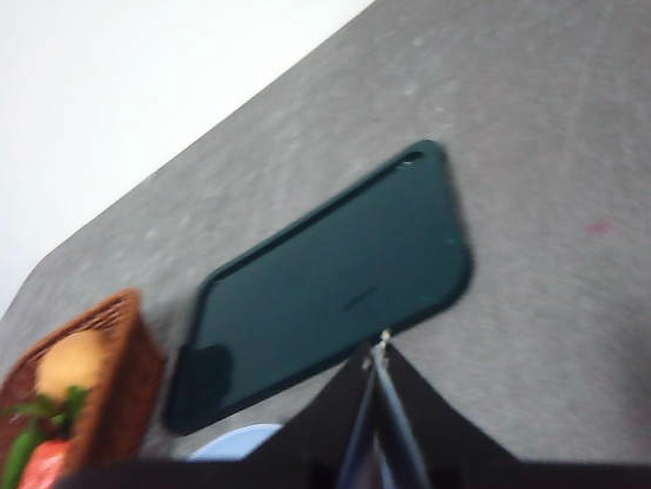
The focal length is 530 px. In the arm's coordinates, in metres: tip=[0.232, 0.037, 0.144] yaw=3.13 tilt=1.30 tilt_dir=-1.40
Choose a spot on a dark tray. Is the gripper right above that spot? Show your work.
Dark tray: pixel (333, 282)
Going straight down, the gripper lands: below the image
Gap right in the image: about -0.112 m
Gap up in the image: about 0.200 m
Image right, in the arm's axes = (cos(yaw), sin(yaw)) = (cos(3.13), sin(3.13)) = (-1.000, 0.012)
Image up, in the arm's axes = (-sin(yaw), cos(yaw)) = (-0.012, -1.000)
Move = gap right * image right + gap up * image up = -0.112 * (-1.000, 0.012) + 0.200 * (-0.012, -1.000) = (0.110, -0.201) m
Goal = tip + move = (0.232, 0.037) + (0.110, -0.201) = (0.342, -0.164) m
Length of the move = sqrt(0.110^2 + (-0.201)^2) = 0.229 m
Lined up (within 0.02 m)? 0.229 >= 0.02, so no
